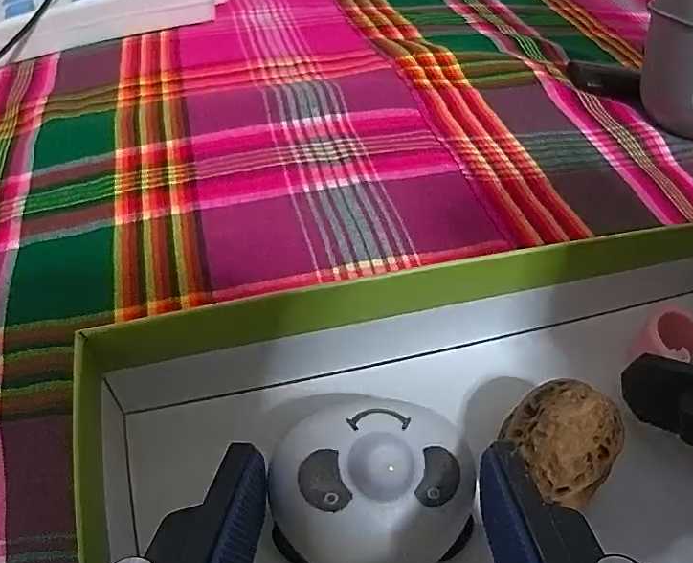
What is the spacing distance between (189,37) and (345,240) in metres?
0.172

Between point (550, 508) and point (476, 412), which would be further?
point (476, 412)

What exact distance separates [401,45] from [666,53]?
12.9cm

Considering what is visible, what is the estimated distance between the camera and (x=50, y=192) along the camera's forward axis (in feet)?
0.657

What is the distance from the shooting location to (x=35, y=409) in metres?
0.142

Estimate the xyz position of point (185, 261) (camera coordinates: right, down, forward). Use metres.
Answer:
(-0.050, -0.006, 0.179)

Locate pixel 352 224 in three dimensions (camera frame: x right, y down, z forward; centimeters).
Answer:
(0.2, -1.9, 19.2)

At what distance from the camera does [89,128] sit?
0.745 feet

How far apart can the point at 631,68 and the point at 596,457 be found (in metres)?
0.232

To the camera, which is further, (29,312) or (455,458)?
(29,312)

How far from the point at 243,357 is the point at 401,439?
0.044 m

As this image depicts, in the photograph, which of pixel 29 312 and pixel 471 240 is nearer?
pixel 29 312

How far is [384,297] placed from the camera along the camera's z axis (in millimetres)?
136

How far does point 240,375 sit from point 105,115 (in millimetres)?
154

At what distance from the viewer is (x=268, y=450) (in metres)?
0.138

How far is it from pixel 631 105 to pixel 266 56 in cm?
18.0

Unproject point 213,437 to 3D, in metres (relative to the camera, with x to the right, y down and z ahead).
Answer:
(-0.033, 0.038, 0.140)

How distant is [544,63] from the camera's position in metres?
0.285

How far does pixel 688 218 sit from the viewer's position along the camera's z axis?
207 millimetres

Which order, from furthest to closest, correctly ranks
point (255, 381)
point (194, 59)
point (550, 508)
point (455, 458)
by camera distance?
point (194, 59), point (255, 381), point (455, 458), point (550, 508)

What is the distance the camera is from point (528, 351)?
0.160m

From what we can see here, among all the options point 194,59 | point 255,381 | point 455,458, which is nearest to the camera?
point 455,458

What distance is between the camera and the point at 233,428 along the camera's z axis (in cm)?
14.1
